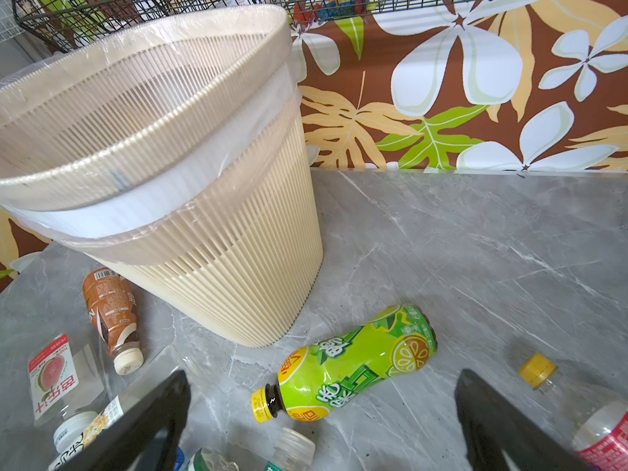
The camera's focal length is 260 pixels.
left or right of the gripper, the watermelon-labelled bottle @ [50, 375]?
Answer:
Left
tcp to the lime-green tea bottle @ [350, 367] along the approach axis, how far
Use centimeters.
Answer:
12.4 cm
can u tell if the lime-green tea bottle @ [350, 367] is left or right of gripper
Answer:
Right
Would a 9 cm advance of the TCP along its approach vector fall short of the watermelon-labelled bottle @ [50, 375]?
Answer:
Yes
